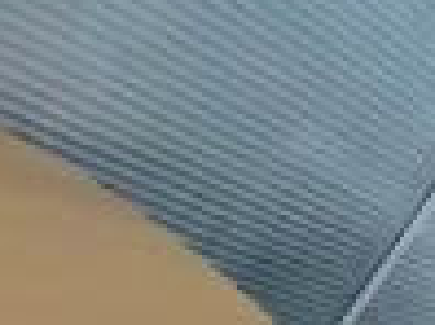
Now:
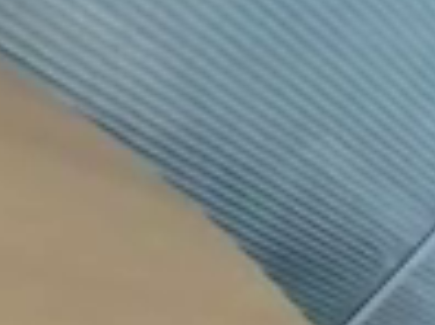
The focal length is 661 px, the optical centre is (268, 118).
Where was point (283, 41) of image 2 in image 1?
[225, 30]
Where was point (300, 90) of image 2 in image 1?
[253, 79]
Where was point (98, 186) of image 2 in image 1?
[32, 203]
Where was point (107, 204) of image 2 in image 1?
[41, 220]
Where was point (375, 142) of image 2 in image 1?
[344, 125]
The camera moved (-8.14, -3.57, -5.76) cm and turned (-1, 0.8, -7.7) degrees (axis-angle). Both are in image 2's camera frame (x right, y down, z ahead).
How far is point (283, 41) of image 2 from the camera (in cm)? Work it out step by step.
Match in image 1: (225, 30)
Lens distortion: small
With the camera's turn undone = (225, 30) rotated by (1, -0.8, 7.7) degrees = (229, 13)
Parallax in x = 229 - 283 = -54 px
Pixels from centre = 229 - 268 = -39 px
Depth = (focal length · move right - pixels from centre · move ahead) / parallax = (661 · (-8.14) - (-39) · (-5.76)) / (-54) = (-5380.54 - 224.64) / (-54) = -5605.18 / (-54) = 103.8 cm
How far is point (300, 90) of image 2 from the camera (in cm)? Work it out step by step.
Match in image 1: (253, 79)
Lens distortion: small
With the camera's turn undone = (253, 79) rotated by (1, -0.8, 7.7) degrees = (250, 65)
Parallax in x = 250 - 300 = -50 px
Pixels from centre = 250 - 268 = -18 px
Depth = (focal length · move right - pixels from centre · move ahead) / parallax = (661 · (-8.14) - (-18) · (-5.76)) / (-50) = (-5380.54 - 103.68) / (-50) = -5484.22 / (-50) = 109.7 cm
